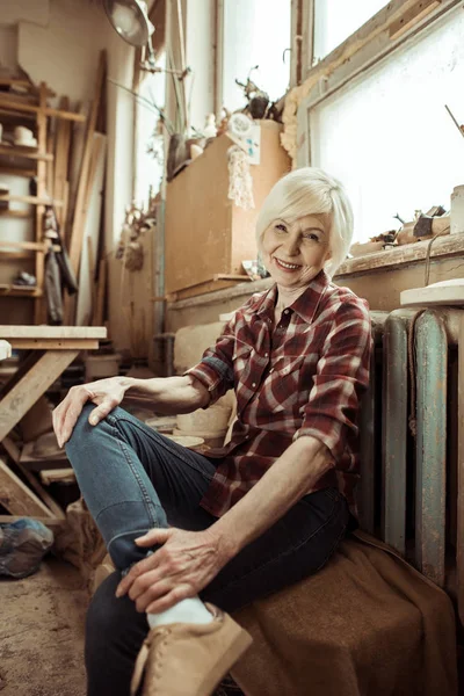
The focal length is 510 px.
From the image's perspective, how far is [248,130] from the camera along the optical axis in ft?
8.73

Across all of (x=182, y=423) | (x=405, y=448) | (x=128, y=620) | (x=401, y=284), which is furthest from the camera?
(x=182, y=423)

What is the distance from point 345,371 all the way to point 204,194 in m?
2.35

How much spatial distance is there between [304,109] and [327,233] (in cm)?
144

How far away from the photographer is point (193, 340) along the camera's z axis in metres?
2.96

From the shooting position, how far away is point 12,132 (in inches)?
253

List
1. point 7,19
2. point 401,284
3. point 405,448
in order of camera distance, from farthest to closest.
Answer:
point 7,19 > point 401,284 > point 405,448

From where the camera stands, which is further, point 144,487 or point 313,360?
point 313,360

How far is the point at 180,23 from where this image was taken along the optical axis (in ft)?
11.7

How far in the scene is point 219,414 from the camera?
7.34ft

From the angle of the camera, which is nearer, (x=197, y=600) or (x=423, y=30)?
(x=197, y=600)

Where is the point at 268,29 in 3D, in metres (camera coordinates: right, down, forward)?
(0.23, -2.01, 3.20)

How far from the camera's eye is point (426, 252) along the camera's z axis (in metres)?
1.52

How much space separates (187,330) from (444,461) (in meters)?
2.16

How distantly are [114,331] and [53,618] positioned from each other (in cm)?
461

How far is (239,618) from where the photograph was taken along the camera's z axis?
101cm

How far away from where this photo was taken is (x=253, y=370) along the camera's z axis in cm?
137

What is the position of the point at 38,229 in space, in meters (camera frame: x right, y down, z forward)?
(-2.39, -1.47, 6.26)

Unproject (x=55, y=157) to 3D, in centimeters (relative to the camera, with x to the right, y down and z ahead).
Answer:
(-231, -249, 662)

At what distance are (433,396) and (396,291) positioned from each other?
70 centimetres

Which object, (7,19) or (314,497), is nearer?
(314,497)

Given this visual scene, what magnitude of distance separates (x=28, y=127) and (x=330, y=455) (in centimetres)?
677

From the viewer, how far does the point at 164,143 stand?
4.45m
